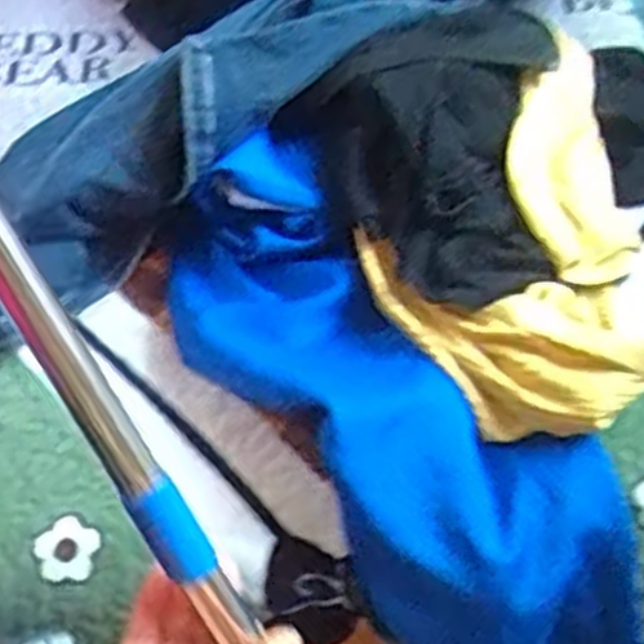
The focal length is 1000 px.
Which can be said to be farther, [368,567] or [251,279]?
[251,279]

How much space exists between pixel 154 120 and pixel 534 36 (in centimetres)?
31.1

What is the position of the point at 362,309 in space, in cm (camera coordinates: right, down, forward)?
(2.8, -0.9, 70.4)

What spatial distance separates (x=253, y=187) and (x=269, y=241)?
5.0cm

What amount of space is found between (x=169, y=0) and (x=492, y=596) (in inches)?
27.42

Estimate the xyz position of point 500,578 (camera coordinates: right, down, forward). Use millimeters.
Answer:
(113, 162, 625)

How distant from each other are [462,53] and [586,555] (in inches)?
15.56

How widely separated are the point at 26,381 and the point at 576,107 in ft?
1.564

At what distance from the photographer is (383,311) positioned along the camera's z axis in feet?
2.284

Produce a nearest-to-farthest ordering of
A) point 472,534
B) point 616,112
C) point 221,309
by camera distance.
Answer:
point 472,534 < point 221,309 < point 616,112

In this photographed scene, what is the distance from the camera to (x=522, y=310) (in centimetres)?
66.7

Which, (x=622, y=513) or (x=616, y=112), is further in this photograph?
(x=616, y=112)

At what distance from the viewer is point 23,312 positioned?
0.424 meters

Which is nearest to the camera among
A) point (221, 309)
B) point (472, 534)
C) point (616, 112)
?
point (472, 534)

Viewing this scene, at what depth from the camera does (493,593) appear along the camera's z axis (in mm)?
623

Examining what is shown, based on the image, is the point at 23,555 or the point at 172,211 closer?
the point at 23,555

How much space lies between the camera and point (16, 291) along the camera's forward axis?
1.373ft

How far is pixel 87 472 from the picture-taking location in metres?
0.696

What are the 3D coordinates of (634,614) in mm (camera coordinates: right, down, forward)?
(209, 196, 660)

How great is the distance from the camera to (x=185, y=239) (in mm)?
781

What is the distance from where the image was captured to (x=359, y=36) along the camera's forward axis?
786mm

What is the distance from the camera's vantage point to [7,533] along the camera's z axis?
681 millimetres

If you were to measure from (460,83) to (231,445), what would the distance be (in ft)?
1.071
